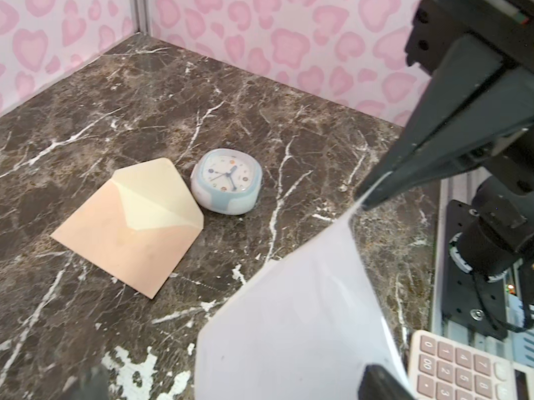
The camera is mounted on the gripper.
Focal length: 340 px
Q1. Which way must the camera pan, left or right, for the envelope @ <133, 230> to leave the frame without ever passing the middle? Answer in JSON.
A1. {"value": "right"}

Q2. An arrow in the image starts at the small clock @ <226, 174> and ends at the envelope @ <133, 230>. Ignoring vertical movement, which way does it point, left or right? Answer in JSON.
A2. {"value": "left"}

